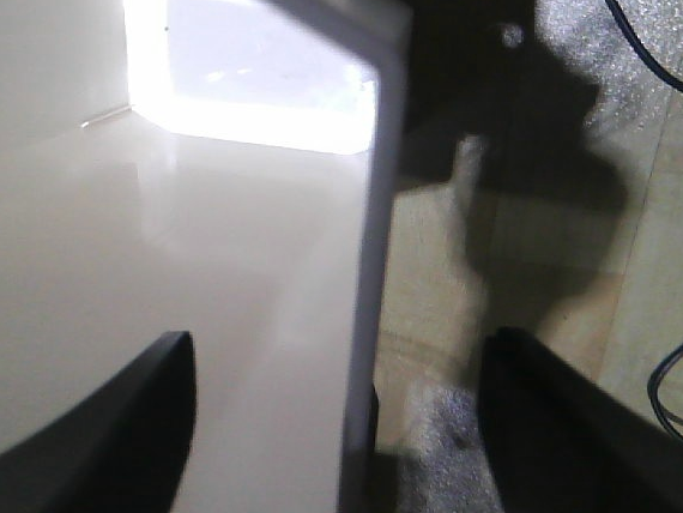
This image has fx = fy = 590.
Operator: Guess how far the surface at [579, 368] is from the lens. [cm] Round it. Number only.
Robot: 62
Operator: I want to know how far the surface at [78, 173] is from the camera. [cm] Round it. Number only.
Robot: 45
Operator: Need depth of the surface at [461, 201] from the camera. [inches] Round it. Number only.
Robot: 24
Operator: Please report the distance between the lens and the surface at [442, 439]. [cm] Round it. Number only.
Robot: 74
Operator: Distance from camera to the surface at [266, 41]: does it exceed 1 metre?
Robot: Nope.
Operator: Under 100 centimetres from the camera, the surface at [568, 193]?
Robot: Yep.
